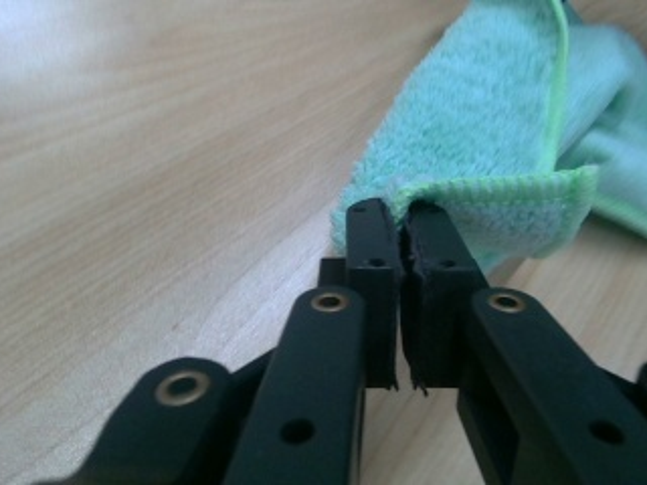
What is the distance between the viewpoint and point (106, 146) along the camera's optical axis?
16.2 cm

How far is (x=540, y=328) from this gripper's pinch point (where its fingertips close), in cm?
4.7

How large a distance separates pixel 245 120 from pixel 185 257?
64 millimetres

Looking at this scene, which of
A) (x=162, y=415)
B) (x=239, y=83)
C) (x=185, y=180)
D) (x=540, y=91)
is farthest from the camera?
(x=239, y=83)

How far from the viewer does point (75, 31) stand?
0.618 ft

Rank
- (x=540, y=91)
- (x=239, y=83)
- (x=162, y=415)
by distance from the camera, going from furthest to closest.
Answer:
(x=239, y=83) > (x=540, y=91) > (x=162, y=415)

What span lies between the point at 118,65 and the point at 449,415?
17.9 cm

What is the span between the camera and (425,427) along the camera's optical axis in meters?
0.127

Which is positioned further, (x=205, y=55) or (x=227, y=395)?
(x=205, y=55)

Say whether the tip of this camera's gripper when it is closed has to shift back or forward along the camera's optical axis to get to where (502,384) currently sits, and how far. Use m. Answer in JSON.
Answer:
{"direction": "back", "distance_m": 0.049}

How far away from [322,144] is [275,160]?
0.067ft

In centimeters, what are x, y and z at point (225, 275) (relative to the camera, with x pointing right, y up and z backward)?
(-3.1, -1.1, -14.3)

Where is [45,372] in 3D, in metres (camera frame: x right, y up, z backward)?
(-0.073, -0.035, -0.123)

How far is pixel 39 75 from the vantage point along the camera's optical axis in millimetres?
174

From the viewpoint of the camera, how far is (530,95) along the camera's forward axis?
0.451 ft

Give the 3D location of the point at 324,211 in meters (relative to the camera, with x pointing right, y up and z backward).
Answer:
(0.001, 0.011, -0.160)

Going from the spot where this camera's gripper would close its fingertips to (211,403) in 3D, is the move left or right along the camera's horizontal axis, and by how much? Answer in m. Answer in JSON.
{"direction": "left", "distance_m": 0.035}

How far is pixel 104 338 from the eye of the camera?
12.9cm

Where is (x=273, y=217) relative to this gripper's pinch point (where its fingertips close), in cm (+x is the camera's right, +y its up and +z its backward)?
(-3.7, 1.1, -4.6)

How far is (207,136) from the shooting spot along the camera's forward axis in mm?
170

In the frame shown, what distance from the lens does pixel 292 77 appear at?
0.193m

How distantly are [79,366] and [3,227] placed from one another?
5.2 centimetres

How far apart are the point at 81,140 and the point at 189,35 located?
0.230ft

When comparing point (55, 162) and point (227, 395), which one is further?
point (55, 162)

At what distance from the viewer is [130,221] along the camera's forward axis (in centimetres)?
14.9
